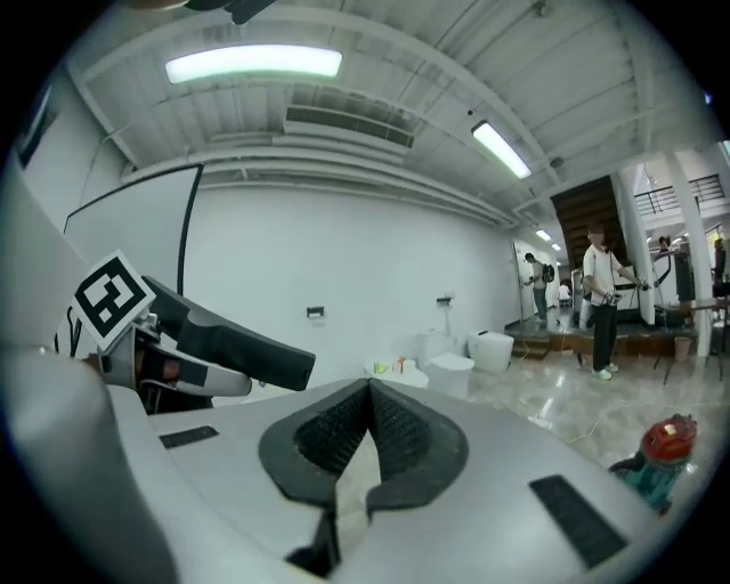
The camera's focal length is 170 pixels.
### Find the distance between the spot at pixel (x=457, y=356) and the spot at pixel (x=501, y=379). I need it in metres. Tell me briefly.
Going straight from the spot at pixel (x=457, y=356) to the spot at pixel (x=501, y=379) covers 0.774 metres.

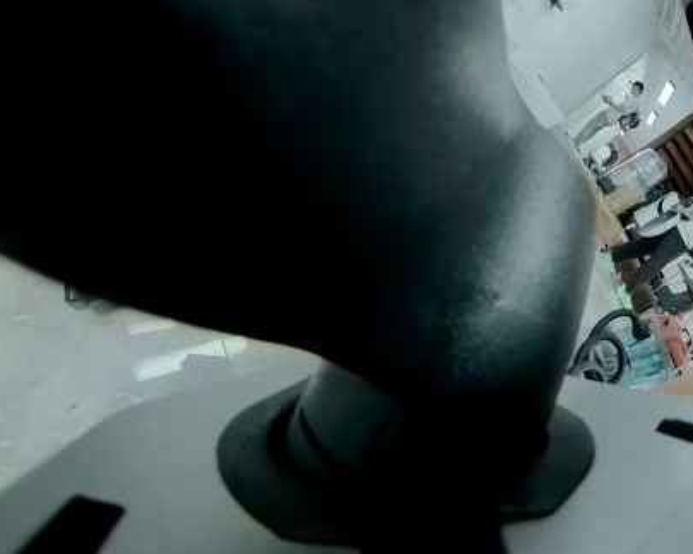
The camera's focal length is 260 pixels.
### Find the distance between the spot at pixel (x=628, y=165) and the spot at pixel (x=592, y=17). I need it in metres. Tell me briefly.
Going straight from the spot at pixel (x=628, y=165) to the spot at pixel (x=592, y=17) covers 2.431 metres.

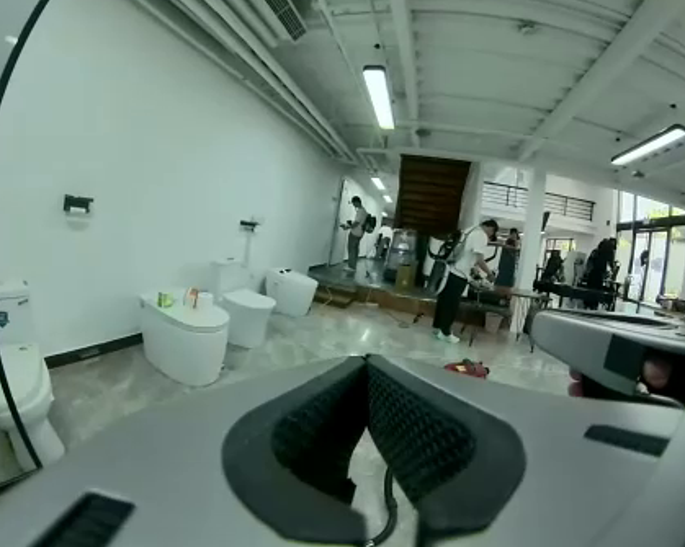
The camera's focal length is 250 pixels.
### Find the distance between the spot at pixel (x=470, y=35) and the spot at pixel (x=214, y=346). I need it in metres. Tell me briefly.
Going straight from the spot at pixel (x=470, y=35) to the spot at pixel (x=214, y=346) covers 3.059 metres.

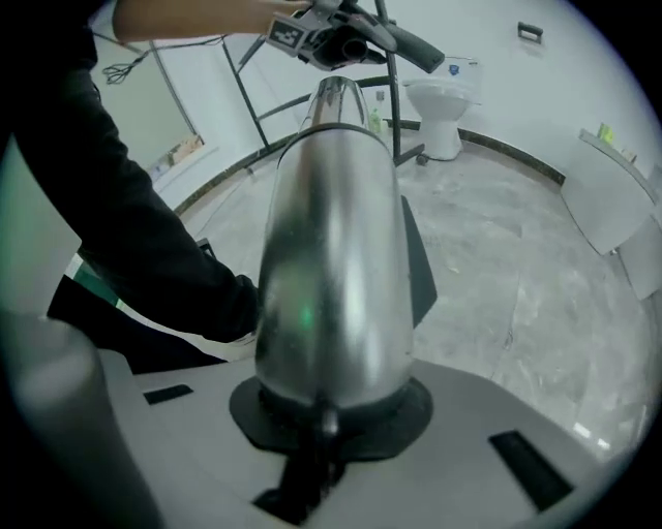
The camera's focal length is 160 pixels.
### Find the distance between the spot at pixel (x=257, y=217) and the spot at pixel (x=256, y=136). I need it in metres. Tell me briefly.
Going straight from the spot at pixel (x=257, y=217) to the spot at pixel (x=256, y=136) covers 1.417 metres.

